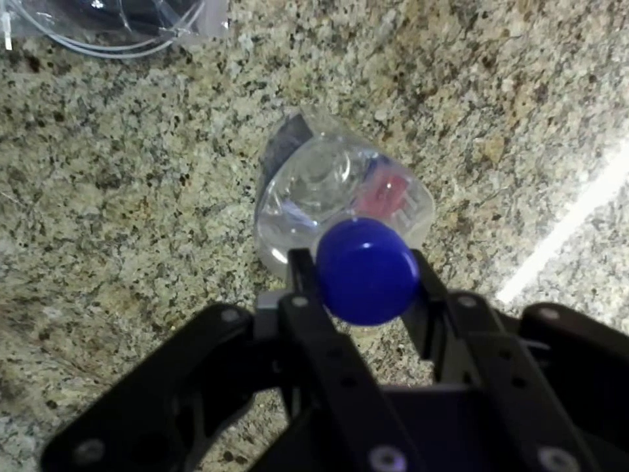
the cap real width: 1.2 inches
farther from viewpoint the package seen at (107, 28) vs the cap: the package
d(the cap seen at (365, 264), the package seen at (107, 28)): 12.3 inches
